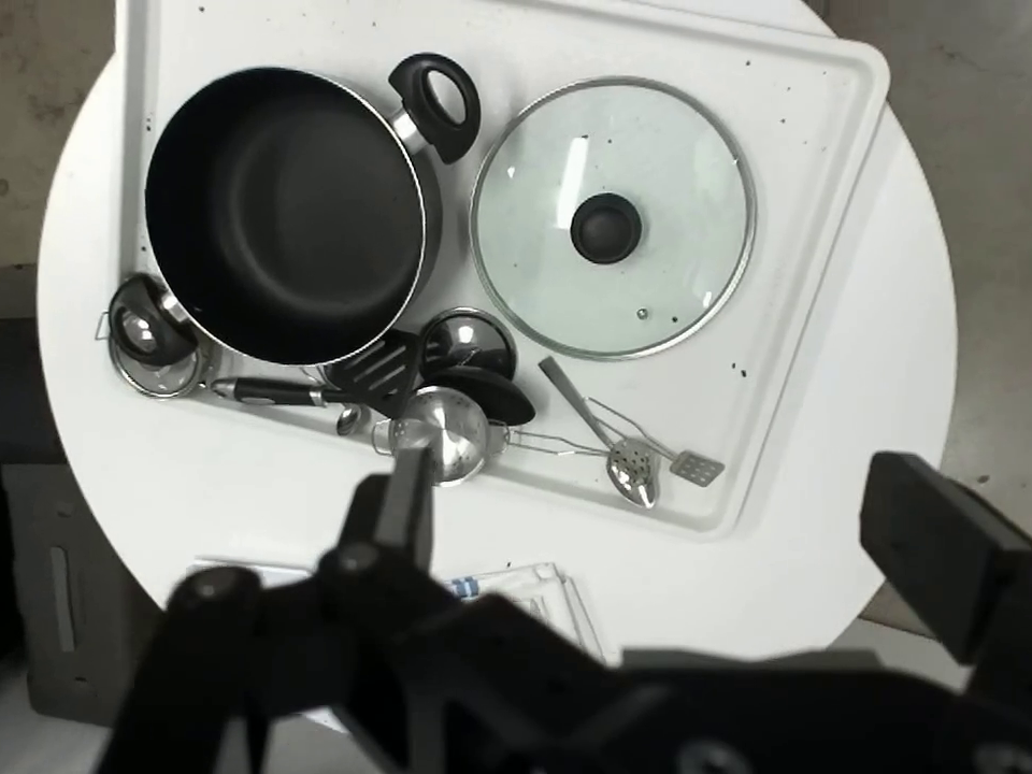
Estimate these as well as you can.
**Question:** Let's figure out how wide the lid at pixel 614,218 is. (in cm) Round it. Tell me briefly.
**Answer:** Measured across, the lid at pixel 614,218 comes to 25 cm.

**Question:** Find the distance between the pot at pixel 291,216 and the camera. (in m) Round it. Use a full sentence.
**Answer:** The range from the camera to the pot at pixel 291,216 is 0.76 m.

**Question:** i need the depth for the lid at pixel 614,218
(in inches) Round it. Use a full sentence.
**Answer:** Relative to the camera, the lid at pixel 614,218 sits at a depth of 25 in.

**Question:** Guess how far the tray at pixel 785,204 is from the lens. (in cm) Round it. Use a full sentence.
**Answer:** The tray at pixel 785,204 lies at roughly 67 cm from the camera.

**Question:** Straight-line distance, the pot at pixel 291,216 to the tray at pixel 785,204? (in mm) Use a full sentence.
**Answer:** The Euclidean distance from the pot at pixel 291,216 to the tray at pixel 785,204 measures 450 mm.

